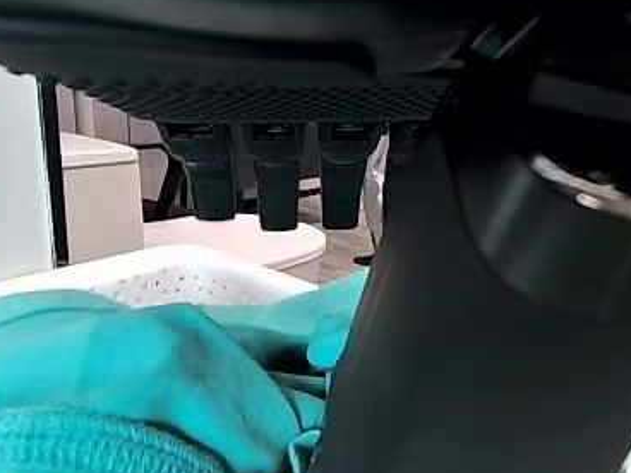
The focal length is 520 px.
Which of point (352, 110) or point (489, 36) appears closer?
point (489, 36)

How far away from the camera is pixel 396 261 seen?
7.4 cm

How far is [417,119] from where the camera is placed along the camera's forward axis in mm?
86

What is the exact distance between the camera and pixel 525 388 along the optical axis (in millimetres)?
66

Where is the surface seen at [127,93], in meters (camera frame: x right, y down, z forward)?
(-0.028, -0.022, 0.077)

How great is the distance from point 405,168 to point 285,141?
5.0cm

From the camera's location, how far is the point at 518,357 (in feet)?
0.21

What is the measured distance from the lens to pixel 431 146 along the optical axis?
68 mm

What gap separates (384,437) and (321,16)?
59 millimetres

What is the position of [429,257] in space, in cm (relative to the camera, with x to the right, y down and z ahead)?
(1.5, 0.3, 6.9)

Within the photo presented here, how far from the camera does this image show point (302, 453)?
11.8 centimetres

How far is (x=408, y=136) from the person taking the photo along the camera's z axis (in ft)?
0.28

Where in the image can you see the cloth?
(42, 436)

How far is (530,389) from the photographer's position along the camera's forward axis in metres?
0.07

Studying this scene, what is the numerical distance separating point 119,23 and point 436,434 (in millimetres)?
66

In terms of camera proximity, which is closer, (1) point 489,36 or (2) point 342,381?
(1) point 489,36

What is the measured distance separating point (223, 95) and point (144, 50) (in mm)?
16
